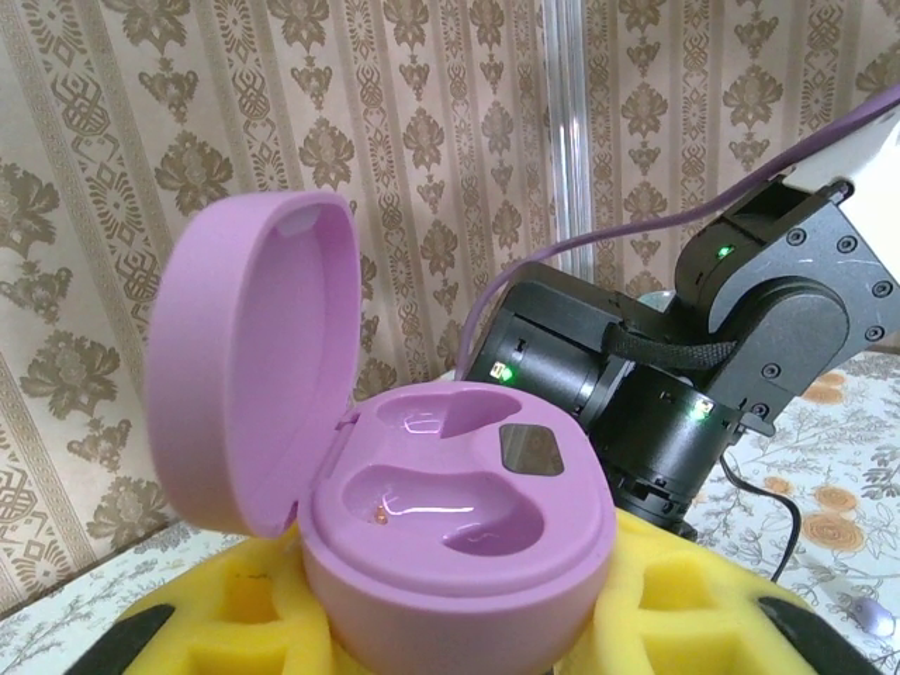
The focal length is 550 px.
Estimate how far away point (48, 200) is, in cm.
41.1
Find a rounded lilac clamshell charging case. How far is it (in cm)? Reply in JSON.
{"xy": [447, 505], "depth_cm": 7.2}
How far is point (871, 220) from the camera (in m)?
0.193
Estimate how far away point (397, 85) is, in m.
0.624
